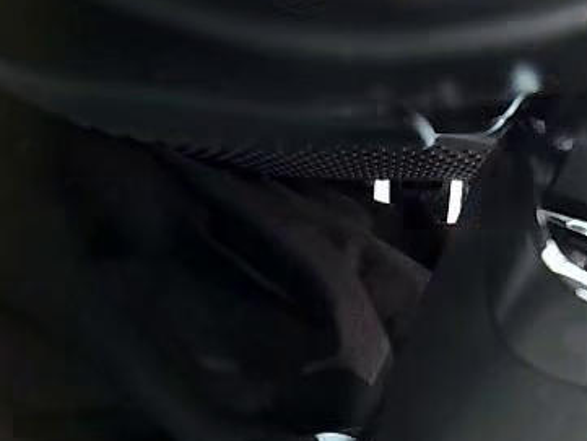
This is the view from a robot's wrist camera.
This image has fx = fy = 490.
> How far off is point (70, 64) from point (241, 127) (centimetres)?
2.0 centimeters
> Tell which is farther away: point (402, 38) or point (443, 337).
point (443, 337)
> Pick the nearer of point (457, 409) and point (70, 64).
point (70, 64)
